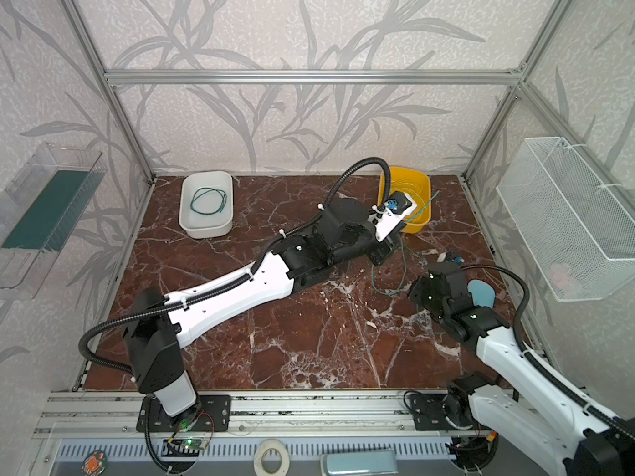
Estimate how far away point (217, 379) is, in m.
0.803
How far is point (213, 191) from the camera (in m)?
1.172
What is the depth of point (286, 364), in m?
0.826
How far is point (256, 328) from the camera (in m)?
0.880
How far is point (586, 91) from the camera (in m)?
0.788
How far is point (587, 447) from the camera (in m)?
0.398
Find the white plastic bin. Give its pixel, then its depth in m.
(206, 201), 1.151 m
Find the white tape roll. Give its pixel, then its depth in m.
(271, 457), 0.706 m
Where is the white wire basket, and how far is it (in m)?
(592, 247), 0.621 m
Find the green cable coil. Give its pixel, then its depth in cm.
(201, 191), 117.4 cm
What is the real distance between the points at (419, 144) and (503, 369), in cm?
81.8
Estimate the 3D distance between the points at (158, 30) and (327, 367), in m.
0.966
